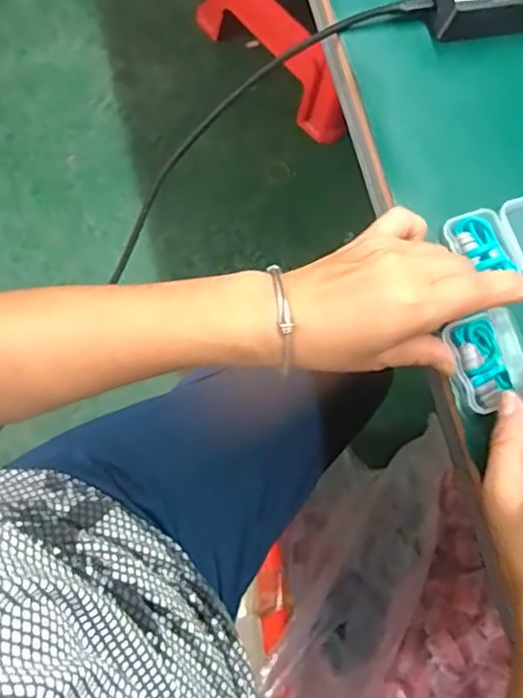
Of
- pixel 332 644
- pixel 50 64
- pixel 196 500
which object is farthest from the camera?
pixel 50 64

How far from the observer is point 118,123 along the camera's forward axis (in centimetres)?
115.5

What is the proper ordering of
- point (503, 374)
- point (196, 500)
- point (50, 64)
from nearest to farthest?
point (503, 374) < point (196, 500) < point (50, 64)

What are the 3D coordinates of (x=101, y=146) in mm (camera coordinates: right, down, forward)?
(-307, -389, 1146)

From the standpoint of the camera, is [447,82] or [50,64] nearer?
[447,82]

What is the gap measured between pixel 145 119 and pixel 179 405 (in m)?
0.80

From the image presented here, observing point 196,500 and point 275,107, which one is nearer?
point 196,500

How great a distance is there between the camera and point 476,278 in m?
0.31

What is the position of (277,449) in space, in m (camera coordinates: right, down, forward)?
(0.014, 0.089, 0.553)

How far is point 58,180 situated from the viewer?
1.10 meters

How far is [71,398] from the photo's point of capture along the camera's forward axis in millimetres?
342

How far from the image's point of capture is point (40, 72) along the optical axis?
3.719 ft

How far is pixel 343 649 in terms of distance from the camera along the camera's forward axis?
81.2 cm

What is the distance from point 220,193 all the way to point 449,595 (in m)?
0.77

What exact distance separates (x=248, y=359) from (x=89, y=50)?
1042 millimetres

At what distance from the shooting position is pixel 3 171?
3.635ft

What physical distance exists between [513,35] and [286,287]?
0.26 m

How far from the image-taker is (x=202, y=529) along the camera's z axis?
52.0 cm

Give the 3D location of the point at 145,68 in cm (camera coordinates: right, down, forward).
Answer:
(-23.2, -56.2, 118.5)

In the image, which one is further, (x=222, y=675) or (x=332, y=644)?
(x=332, y=644)

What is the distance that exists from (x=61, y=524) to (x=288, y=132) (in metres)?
0.95

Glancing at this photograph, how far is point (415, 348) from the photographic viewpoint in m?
0.34

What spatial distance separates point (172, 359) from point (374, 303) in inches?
4.38
